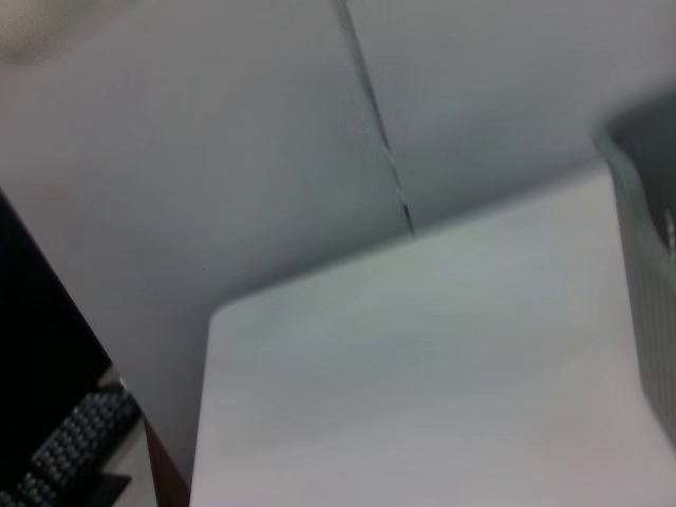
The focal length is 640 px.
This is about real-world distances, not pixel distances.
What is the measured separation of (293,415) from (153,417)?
36.5 centimetres

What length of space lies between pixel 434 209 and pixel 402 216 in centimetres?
3.7

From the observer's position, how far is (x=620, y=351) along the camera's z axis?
1.588ft

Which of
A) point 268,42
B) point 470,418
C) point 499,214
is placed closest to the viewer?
point 470,418

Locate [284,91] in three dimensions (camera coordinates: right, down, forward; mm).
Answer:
(-60, -164, 639)

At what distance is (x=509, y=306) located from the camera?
564mm

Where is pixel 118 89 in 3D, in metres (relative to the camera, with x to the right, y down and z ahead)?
(-0.215, -0.159, 0.615)

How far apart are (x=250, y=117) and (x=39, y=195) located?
230 mm

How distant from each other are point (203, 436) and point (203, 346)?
0.24m

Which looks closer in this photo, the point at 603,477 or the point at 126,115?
the point at 603,477

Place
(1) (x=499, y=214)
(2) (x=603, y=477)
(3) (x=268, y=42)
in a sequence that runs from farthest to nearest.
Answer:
(1) (x=499, y=214)
(3) (x=268, y=42)
(2) (x=603, y=477)

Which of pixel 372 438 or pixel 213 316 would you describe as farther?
pixel 213 316

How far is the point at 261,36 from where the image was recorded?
61.0 centimetres

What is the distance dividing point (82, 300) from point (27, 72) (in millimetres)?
256

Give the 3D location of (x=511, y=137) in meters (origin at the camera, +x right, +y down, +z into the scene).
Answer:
(0.182, -0.128, 0.700)

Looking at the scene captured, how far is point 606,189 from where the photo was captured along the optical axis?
667 mm

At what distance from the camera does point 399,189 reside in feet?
2.35

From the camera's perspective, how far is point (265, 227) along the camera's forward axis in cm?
71.2

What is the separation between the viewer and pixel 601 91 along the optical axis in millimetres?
686

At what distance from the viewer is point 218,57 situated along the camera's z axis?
0.61 meters

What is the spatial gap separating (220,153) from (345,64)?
0.514 feet

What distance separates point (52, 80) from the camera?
1.979 feet

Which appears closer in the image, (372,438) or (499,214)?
(372,438)
